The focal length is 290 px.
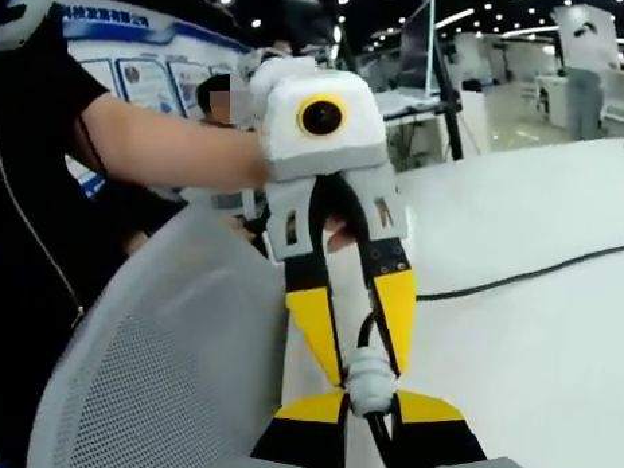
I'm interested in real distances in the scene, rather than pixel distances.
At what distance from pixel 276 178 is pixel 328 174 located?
0.034 meters

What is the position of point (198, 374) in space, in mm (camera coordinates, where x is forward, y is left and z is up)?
(216, 105, -120)

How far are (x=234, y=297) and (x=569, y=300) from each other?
35.8 cm

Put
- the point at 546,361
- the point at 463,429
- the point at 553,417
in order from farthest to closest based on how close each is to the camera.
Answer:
the point at 546,361 > the point at 553,417 > the point at 463,429

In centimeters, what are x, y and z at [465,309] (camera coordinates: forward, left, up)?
(24.3, -15.0, -7.4)

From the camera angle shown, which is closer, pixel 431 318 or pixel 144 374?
pixel 144 374

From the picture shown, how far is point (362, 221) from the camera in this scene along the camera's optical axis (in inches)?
6.28

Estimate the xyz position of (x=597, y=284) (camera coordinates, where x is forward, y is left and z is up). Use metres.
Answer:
(0.183, -0.299, -0.048)

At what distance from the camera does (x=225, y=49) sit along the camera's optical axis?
3.057 meters

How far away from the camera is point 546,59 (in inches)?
117.86

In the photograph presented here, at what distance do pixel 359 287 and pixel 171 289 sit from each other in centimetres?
21.2

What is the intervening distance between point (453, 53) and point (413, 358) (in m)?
5.951

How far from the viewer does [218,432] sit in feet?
0.620

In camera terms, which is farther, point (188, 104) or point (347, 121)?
point (188, 104)

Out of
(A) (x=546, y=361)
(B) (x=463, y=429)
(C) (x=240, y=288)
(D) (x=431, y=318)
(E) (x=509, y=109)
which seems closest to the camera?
(B) (x=463, y=429)

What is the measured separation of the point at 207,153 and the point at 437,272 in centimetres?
29.2

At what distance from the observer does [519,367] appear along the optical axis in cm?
16.6

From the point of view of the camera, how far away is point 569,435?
9.7 cm

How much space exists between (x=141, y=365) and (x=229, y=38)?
4182 mm

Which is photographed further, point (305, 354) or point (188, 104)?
point (188, 104)

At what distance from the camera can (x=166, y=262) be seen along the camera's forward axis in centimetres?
26.4

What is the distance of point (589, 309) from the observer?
16.8 centimetres

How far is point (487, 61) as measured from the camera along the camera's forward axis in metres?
4.008
